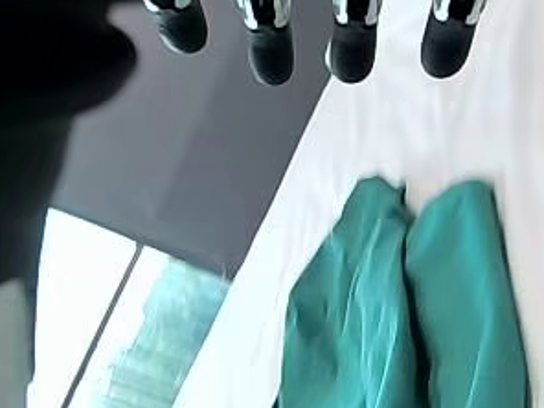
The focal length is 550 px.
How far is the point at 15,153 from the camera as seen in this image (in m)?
0.06

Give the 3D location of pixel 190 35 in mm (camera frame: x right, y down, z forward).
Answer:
(-24, -51, 172)

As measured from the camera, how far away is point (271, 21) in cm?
16.6

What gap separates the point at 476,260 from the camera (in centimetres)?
34.2

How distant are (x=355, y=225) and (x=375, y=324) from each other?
16.7cm

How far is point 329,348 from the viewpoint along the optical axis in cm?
48.8

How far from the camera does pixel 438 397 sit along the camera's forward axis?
32.7 centimetres

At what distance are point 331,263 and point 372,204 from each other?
7.1 centimetres

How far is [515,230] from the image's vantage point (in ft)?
1.10

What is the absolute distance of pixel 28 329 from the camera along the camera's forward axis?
0.246ft

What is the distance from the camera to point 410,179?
0.53 metres

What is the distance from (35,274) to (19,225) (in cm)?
1.0

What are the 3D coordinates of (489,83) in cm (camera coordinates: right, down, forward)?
(18.0, -9.9, 44.5)

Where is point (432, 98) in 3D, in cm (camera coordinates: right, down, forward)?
(16.5, -10.8, 55.8)

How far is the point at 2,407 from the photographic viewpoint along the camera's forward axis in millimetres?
78
